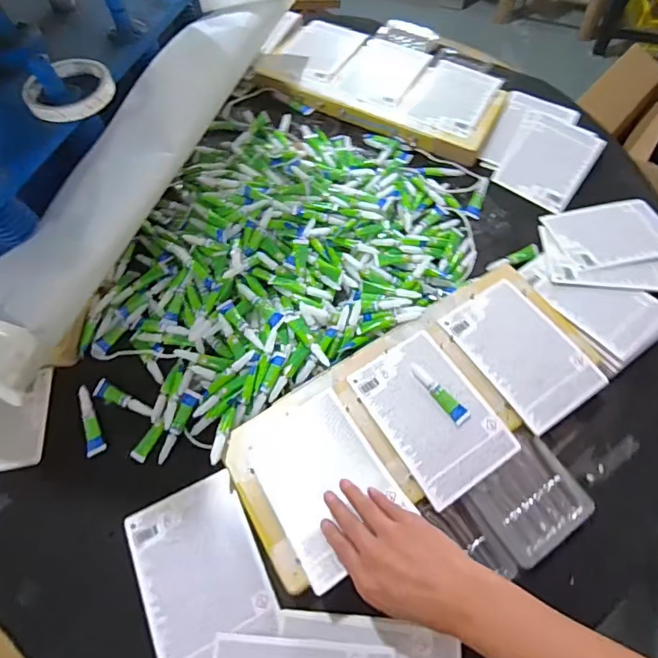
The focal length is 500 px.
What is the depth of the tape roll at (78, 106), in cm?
55.2
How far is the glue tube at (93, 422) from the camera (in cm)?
58.2
